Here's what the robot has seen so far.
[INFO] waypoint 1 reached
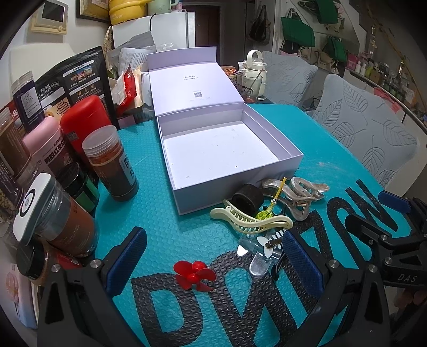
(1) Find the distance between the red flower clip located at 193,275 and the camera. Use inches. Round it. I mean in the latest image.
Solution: 6
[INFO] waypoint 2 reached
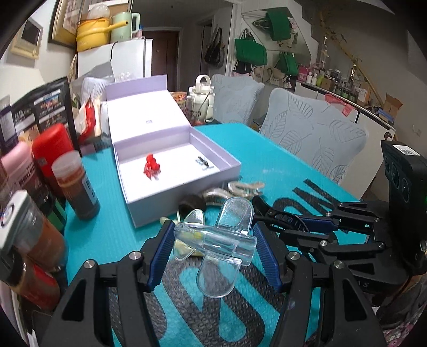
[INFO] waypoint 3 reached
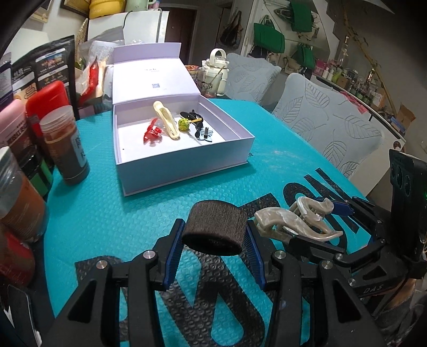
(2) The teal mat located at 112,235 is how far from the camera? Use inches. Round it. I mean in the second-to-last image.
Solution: 9
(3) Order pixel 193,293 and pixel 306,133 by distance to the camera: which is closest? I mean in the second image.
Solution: pixel 193,293
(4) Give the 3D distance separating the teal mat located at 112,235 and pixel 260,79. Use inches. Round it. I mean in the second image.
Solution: 96
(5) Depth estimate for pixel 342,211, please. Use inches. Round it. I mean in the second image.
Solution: 6
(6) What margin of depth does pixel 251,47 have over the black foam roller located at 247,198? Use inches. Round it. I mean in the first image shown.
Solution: 73
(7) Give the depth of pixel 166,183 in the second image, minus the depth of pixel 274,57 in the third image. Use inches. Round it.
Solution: -49
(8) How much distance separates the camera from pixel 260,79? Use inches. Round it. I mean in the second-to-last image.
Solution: 76
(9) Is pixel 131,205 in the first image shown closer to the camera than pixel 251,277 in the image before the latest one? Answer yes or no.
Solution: No.
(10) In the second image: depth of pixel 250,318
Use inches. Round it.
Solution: 6
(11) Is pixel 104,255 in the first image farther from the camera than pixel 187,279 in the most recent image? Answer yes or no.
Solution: Yes.
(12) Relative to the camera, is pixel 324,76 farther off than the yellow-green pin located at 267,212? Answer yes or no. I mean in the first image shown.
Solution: Yes.
